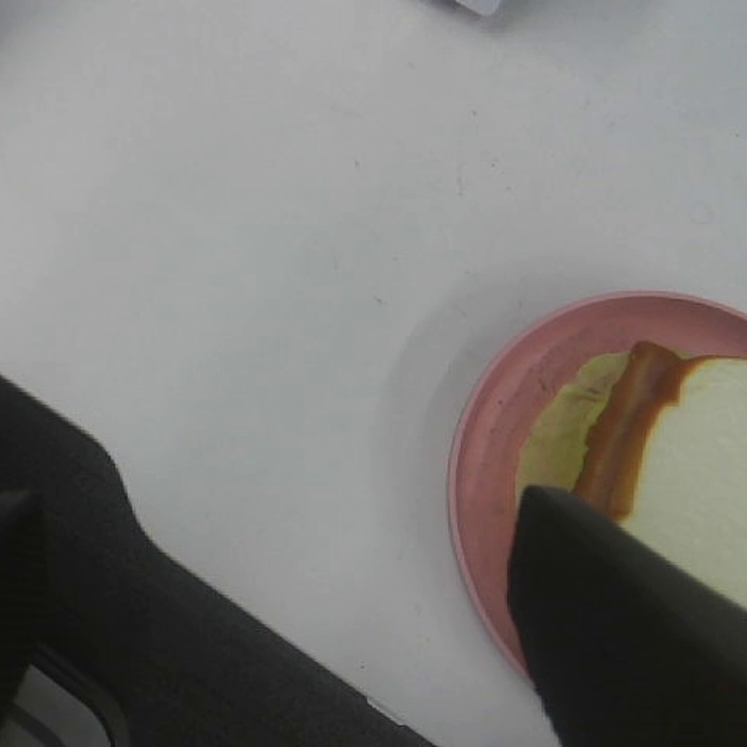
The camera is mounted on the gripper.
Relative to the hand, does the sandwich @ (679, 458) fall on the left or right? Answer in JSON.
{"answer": "right"}
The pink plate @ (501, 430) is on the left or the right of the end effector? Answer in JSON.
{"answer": "right"}
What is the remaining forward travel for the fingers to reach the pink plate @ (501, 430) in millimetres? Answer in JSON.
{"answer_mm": 221}
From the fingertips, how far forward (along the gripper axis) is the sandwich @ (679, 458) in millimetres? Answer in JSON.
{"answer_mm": 180}
